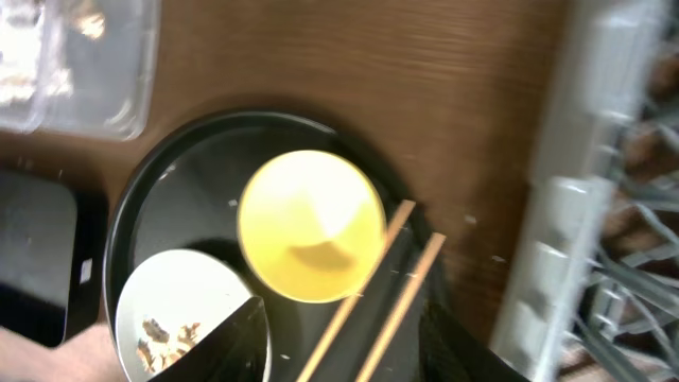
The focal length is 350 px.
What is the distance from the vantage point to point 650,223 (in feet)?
0.797

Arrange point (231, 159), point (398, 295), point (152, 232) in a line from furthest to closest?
point (152, 232) → point (231, 159) → point (398, 295)

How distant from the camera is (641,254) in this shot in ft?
0.805

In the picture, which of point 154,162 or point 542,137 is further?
point 154,162

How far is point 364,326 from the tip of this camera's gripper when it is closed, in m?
0.235

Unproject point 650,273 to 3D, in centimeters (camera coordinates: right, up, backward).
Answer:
(22.3, -5.9, -24.2)

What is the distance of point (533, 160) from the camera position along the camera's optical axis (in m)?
0.271

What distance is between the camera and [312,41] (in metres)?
0.325

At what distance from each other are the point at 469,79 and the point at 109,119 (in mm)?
388

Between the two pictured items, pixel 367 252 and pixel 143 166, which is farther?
pixel 143 166

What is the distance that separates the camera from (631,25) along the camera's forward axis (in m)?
0.166

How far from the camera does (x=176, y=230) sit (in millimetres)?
373

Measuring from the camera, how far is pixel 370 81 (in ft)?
1.016

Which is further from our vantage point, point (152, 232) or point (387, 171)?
point (152, 232)

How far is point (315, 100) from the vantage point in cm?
32.5

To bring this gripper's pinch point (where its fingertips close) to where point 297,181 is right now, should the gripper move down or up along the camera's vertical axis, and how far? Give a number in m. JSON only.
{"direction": "up", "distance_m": 0.042}

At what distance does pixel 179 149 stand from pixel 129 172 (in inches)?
3.22

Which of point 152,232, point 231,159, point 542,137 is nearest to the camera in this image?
point 542,137

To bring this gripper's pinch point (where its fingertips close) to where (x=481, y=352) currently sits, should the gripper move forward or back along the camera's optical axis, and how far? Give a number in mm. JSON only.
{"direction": "back", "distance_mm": 31}

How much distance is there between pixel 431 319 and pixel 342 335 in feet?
0.849

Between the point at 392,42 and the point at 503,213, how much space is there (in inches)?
6.86

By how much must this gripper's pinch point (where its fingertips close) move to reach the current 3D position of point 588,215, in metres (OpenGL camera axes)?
(0.126, 0.022, -0.076)

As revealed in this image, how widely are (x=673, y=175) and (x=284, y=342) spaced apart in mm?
342

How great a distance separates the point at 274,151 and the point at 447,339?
0.286 m

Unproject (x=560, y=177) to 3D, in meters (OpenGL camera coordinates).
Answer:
(0.134, 0.007, -0.205)

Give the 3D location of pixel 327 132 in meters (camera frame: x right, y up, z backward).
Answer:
(-0.008, 0.051, -0.305)

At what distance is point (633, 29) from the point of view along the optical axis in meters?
0.164
